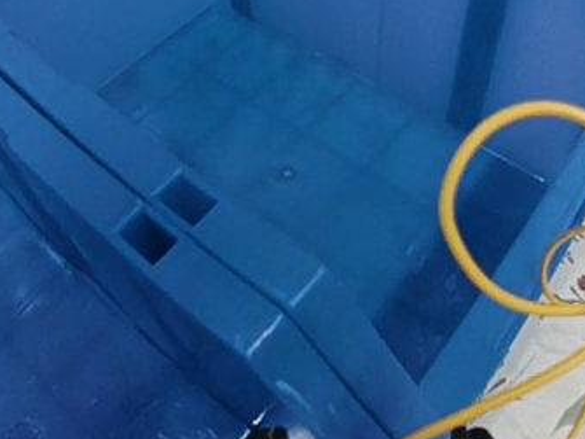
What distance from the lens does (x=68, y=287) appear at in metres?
0.23

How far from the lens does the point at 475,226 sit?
23.2 centimetres

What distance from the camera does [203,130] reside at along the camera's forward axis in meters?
0.27

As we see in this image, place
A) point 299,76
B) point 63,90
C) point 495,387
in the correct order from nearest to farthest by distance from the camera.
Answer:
point 63,90, point 495,387, point 299,76

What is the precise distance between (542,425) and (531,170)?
108 mm

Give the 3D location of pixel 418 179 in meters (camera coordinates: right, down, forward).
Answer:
(0.053, -0.017, 0.246)

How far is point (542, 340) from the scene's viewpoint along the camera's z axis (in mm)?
205

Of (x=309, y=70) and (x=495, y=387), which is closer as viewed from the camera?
(x=495, y=387)

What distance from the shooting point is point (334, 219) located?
0.786 feet

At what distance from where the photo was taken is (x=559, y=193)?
174 millimetres

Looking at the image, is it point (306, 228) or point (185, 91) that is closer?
point (306, 228)

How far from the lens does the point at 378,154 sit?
0.831ft

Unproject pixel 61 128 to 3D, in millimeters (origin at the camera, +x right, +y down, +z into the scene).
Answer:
(-53, -19, 128)

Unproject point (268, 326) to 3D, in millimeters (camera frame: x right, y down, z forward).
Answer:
(-4, 18, 101)

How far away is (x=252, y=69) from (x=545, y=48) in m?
0.15

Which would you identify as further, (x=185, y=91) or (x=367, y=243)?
(x=185, y=91)

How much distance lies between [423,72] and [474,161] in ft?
0.14

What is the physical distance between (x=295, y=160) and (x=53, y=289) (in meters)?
0.12

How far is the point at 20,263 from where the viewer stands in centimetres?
23.8

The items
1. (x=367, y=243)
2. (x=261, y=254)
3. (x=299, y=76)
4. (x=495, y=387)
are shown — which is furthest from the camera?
(x=299, y=76)

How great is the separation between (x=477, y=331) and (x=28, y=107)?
0.13 meters

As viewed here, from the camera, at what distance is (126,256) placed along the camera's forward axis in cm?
11.1

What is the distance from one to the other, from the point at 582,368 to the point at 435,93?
129 millimetres
